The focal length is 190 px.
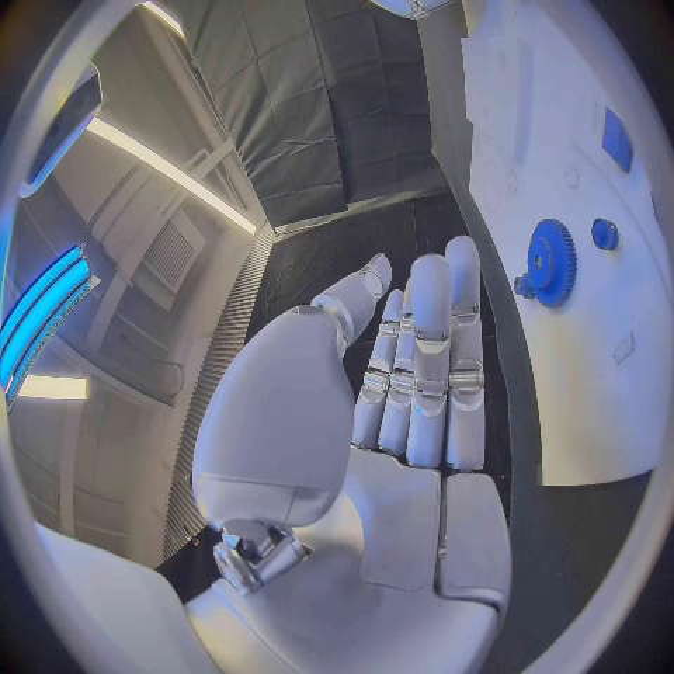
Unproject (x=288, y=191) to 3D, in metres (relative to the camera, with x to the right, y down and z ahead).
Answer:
(-0.361, -0.815, 1.153)

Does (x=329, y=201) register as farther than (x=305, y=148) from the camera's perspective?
Yes

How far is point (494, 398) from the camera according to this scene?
528 mm

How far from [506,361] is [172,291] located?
2287mm

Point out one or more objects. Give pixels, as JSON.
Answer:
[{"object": "gear", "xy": [552, 261]}]

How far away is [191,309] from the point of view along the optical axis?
5.049 feet

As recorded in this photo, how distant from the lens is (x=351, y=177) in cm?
102.7

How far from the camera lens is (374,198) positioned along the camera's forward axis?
1116mm

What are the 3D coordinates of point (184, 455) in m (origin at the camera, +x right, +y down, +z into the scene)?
(-1.047, 0.631, 0.942)

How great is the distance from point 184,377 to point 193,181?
1256mm

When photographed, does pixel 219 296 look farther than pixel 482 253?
Yes

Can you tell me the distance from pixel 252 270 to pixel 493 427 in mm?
1779

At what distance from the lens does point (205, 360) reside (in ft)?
4.072

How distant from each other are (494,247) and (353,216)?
1.129 meters

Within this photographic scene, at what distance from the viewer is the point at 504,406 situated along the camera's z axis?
1.637ft

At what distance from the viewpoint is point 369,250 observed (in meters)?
0.981

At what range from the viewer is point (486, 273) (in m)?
0.240

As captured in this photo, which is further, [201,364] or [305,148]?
[201,364]
